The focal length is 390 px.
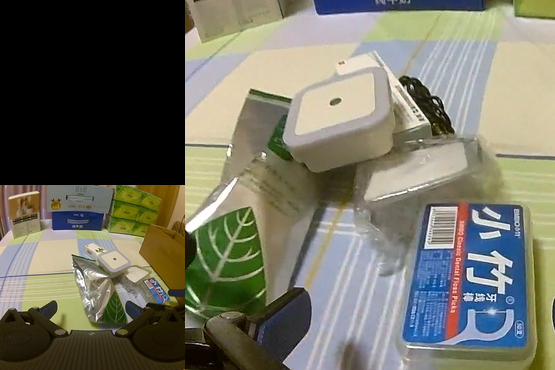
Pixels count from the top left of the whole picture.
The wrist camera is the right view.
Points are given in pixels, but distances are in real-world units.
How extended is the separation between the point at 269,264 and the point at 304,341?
0.04 m

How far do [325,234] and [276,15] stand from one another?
0.41 metres

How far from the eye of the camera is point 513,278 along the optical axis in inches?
6.01

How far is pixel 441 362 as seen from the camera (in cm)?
14.6

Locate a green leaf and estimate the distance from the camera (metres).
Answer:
(241, 218), 0.202 metres

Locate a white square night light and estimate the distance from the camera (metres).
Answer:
(340, 119), 0.223 metres

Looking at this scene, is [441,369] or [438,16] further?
[438,16]

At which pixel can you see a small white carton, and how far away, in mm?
(408, 104), 266 mm

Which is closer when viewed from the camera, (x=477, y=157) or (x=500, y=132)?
(x=477, y=157)

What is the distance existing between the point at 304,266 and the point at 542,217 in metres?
0.14

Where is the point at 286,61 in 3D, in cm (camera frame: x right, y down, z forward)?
(-9.5, -13.6, 42.2)

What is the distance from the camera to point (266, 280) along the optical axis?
197 millimetres

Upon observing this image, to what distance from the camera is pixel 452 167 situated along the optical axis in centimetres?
19.6

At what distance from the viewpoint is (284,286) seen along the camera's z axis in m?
0.21

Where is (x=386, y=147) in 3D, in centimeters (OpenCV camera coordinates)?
(0.9, -2.1, 22.7)

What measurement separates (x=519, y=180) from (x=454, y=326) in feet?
0.40

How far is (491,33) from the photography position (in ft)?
1.26

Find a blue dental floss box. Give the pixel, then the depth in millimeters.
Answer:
(470, 288), 154 millimeters

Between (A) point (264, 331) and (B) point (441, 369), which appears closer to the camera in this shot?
(A) point (264, 331)

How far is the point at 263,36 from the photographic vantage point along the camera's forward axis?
0.50m

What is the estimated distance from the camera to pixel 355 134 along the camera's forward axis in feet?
0.71
